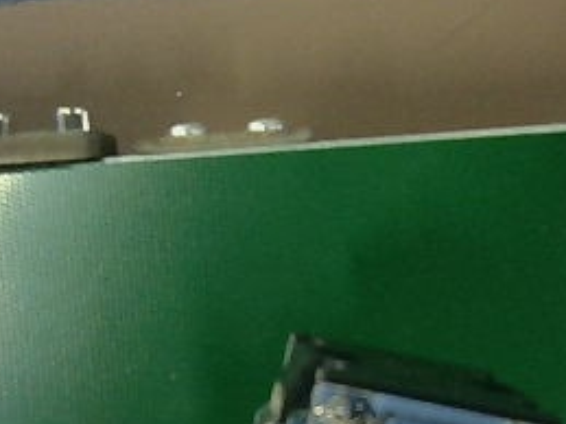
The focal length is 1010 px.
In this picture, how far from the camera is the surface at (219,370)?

Approximately 18.5 centimeters.

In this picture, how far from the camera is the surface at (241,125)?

Approximately 25.5 centimeters.

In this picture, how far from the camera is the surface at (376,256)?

Approximately 18.6 centimeters.

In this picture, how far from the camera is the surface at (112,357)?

Approximately 18.5 centimeters.

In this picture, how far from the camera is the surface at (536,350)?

Approximately 18.7 centimeters.

